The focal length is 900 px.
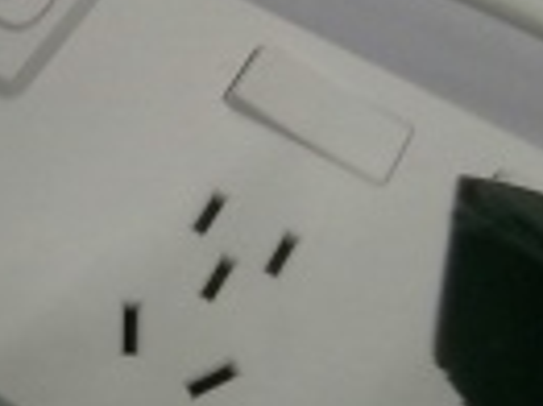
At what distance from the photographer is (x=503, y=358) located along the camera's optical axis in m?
0.09

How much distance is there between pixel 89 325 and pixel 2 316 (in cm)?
1.3

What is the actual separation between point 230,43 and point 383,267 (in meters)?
0.05

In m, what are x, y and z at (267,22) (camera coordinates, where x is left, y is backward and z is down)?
(0.001, -0.165, -0.032)

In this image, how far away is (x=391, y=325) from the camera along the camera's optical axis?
144mm

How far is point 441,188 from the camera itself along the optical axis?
0.16m

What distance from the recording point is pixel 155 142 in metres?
0.15

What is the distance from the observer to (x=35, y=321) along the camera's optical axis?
5.12 inches

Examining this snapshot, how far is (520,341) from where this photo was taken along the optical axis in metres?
0.09

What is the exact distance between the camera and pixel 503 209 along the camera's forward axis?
3.77 inches

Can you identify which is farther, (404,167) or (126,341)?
(404,167)

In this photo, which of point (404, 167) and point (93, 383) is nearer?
point (93, 383)

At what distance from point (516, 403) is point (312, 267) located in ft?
0.18

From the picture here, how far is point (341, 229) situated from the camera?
0.491ft

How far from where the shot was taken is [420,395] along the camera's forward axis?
0.14 meters

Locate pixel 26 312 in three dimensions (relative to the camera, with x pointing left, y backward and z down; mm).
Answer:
(36, -130, 16)

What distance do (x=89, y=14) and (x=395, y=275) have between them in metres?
0.07

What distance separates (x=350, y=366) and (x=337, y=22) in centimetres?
9.0

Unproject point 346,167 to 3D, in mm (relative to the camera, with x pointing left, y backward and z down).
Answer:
(-11, -155, -6)

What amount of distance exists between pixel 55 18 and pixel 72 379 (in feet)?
0.21
